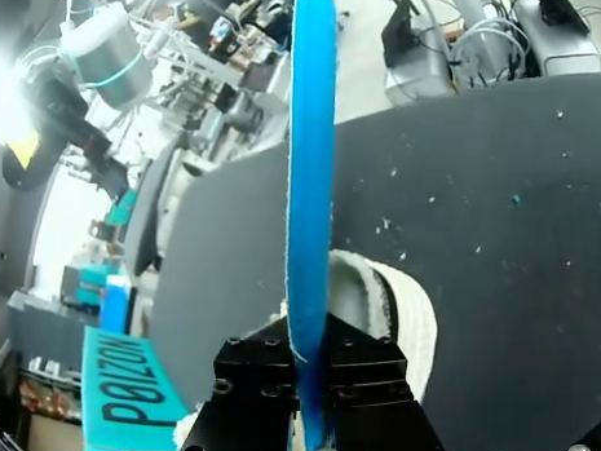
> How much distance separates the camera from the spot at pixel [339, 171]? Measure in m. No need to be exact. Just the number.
0.23
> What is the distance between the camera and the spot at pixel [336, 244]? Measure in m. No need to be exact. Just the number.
0.20
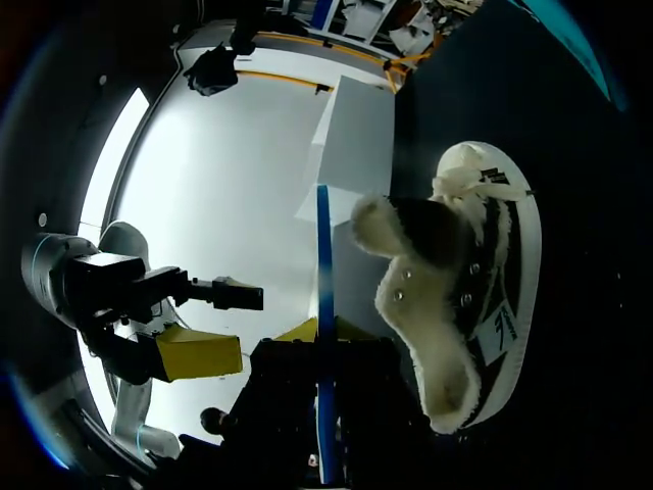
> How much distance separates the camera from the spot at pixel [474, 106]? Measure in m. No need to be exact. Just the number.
0.18
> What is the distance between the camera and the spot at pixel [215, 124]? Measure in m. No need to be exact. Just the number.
1.38
